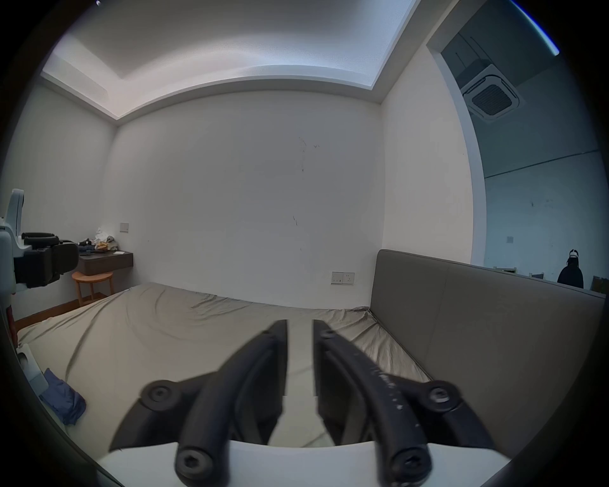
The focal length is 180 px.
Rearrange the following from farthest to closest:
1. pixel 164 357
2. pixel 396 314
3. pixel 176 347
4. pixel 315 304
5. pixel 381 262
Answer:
pixel 315 304, pixel 381 262, pixel 396 314, pixel 176 347, pixel 164 357

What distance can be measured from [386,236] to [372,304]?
53.1 centimetres

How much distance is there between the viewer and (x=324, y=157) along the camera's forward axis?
1284mm

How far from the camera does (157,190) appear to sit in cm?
124.6

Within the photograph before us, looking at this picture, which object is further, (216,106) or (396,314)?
(216,106)

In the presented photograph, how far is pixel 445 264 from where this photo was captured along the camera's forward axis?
0.58 metres

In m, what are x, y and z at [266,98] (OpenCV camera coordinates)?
(-0.343, -1.302, 1.242)

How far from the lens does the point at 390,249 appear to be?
1.14 m

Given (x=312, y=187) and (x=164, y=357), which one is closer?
(x=164, y=357)

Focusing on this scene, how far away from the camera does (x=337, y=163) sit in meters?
1.29

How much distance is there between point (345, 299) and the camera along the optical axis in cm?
133.7

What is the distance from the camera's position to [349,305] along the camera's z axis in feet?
4.40

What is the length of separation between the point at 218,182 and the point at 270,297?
99.0cm

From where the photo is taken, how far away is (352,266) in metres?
1.33

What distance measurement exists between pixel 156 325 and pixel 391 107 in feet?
7.36

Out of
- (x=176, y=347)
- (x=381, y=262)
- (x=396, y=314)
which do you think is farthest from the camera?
(x=381, y=262)

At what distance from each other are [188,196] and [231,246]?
57.7 cm

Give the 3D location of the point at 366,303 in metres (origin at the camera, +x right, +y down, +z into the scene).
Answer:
(0.500, 0.483, 1.343)

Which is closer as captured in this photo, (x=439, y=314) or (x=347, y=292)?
(x=439, y=314)

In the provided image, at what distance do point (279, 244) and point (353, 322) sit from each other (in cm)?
76.1

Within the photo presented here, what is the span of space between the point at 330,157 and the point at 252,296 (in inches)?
48.51

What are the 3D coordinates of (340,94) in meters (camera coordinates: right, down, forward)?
(0.322, -1.352, 1.245)

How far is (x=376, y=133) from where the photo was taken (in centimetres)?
127.8
